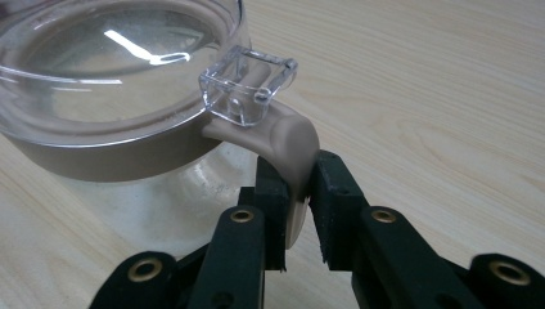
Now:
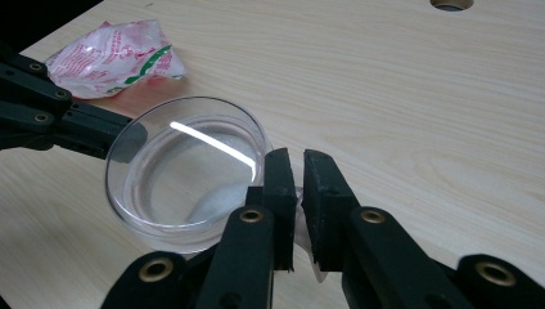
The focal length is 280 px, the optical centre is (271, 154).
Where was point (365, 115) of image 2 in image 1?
[349, 76]
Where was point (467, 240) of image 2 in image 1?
[455, 219]
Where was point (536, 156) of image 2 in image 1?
[527, 140]
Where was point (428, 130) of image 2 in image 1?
[416, 101]
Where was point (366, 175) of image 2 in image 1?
[345, 137]
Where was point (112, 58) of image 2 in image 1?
out of view
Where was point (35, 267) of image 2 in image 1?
out of view
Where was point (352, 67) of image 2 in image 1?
[339, 29]
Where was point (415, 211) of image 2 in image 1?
[398, 182]
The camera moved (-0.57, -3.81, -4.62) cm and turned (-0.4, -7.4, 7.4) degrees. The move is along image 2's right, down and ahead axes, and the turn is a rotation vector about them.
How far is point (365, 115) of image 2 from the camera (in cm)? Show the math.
In image 1: (349, 76)
Lens distortion: small
Corrected for the turn = (349, 76) rotated by (0.4, 7.4, -7.4) degrees = (378, 58)
Disparity in y = 58 - 115 = -57 px
Pixels from centre = 58 - 154 = -96 px
Depth = (focal length * move down - pixels from centre * move ahead) / disparity = (280 * (-3.81) - (-96) * (-4.62)) / (-57) = (-1066.8 - 443.52) / (-57) = -1510.32 / (-57) = 26.5 cm
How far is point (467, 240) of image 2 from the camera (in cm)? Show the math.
In image 1: (455, 219)
Lens distortion: small
Corrected for the turn = (455, 219) rotated by (0.4, 7.4, -7.4) degrees = (519, 194)
Disparity in x = 519 - 467 = 52 px
Pixels from centre = 519 - 271 = 248 px
Depth = (focal length * move right - pixels from centre * move ahead) / disparity = (280 * (-0.57) - 248 * (-4.62)) / 52 = (-159.6 - (-1145.76)) / 52 = 986.16 / 52 = 19.0 cm
